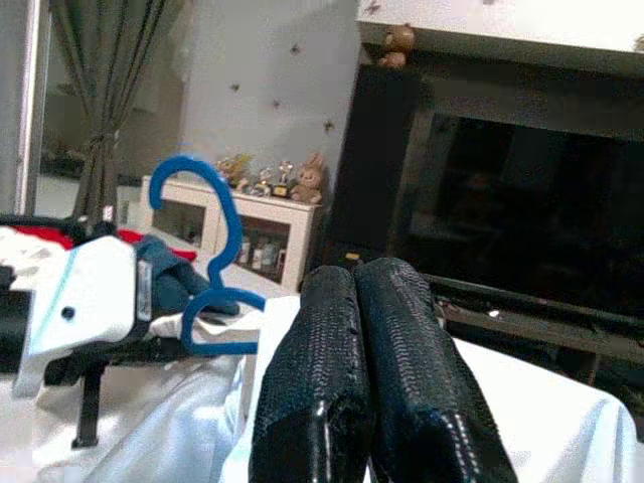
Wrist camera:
Is the camera more than 0.3 meters away from the spot at pixel x=115, y=256?
Answer:
Nope.
Distance of the spot at pixel x=103, y=369 from the lens? Report lengths in metres.
Answer:
The depth is 0.250 meters.
Is it the spot at pixel x=132, y=339 or the spot at pixel x=220, y=185 that's closer to the camera?
Answer:
It looks like the spot at pixel x=132, y=339 is nearer.
Measured from the camera, is the spot at pixel x=117, y=255 farther than the spot at pixel x=366, y=370?
Answer:
Yep.
I'd like the distance from the camera to the spot at pixel x=60, y=316. Report lengths in metres.
Answer:
The camera is 0.174 meters from the spot at pixel x=60, y=316.
